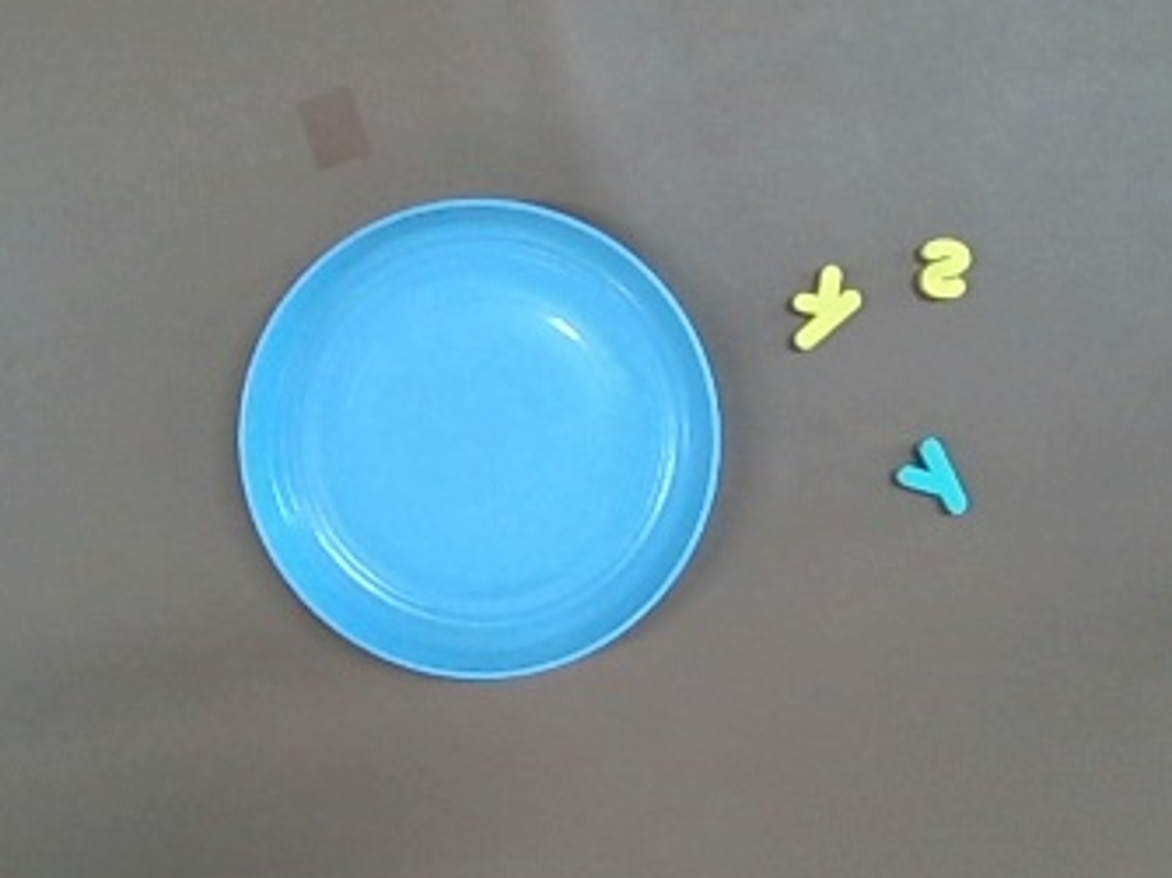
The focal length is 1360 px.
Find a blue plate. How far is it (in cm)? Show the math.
Pixel: (477, 407)
Edge pixels: (239, 439), (718, 439)
Apparent size = 718 − 239 = 479 px
True size ≈ 19.7 cm
Distance from the camera = focal length × true size / apparent size = 1360 × 19.7 / 479 = 55.9 cm
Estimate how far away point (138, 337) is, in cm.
57.6
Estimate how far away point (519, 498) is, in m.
0.577
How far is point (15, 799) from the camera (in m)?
0.593
